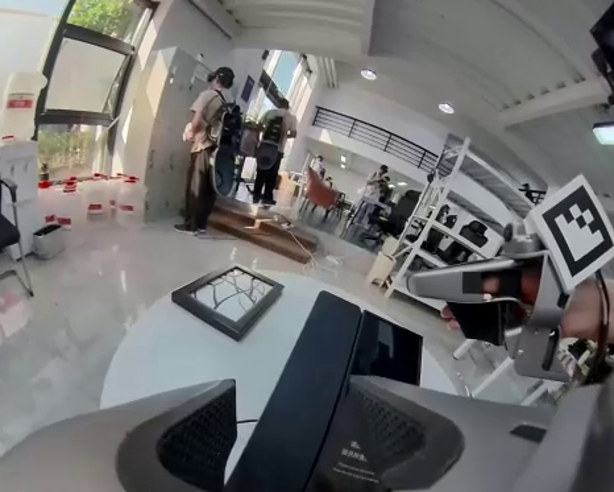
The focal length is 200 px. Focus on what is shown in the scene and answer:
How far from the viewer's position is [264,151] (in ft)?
9.781

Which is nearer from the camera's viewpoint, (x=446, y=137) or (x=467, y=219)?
(x=467, y=219)

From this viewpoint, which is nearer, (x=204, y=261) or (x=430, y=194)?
(x=204, y=261)

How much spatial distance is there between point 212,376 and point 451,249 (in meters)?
3.487

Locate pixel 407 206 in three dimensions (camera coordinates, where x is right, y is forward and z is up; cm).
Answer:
(165.2, 315.8, 68.9)

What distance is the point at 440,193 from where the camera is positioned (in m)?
2.043

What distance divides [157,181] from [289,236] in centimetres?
163.2

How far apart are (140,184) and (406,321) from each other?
3.122m

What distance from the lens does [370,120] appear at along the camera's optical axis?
6.177 m

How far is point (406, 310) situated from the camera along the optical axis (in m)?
2.220

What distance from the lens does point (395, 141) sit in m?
6.261

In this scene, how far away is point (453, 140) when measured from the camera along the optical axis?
19.682ft

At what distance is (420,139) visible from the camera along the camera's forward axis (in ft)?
20.199

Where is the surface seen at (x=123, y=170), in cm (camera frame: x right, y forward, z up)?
(-189.6, 161.4, 89.6)

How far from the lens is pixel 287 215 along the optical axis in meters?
3.164

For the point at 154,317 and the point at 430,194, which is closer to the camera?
the point at 154,317

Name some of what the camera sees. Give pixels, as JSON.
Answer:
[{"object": "handset", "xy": [308, 399]}]

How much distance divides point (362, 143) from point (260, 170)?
4595 mm
